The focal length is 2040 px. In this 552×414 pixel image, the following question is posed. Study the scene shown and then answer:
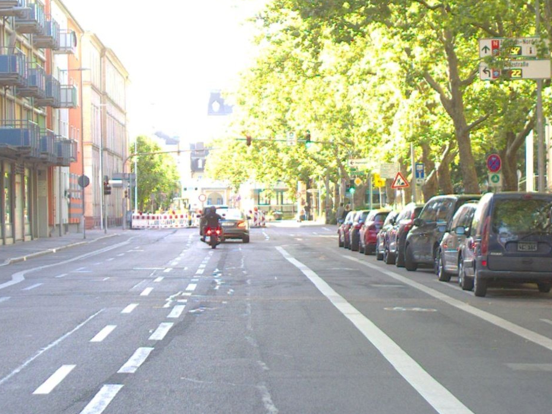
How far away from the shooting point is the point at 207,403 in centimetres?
1466

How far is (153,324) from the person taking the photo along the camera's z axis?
22861 mm

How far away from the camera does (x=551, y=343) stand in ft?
67.6

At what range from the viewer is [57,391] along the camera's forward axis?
609 inches

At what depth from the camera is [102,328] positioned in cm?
2204

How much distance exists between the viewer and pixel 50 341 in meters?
20.2

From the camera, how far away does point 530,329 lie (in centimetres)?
2261

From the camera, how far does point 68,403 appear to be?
14.5 metres

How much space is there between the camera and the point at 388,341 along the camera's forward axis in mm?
20345
